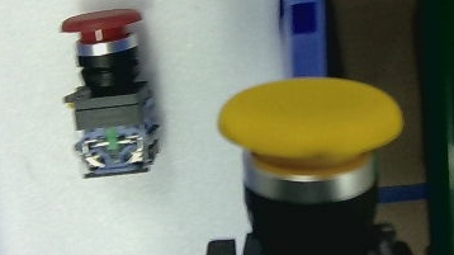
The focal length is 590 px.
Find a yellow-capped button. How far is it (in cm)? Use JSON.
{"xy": [313, 123], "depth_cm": 13.3}
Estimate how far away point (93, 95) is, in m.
0.281
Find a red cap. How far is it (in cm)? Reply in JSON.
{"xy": [105, 26], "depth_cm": 26.9}
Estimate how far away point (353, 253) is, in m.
0.134
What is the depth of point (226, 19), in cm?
30.2
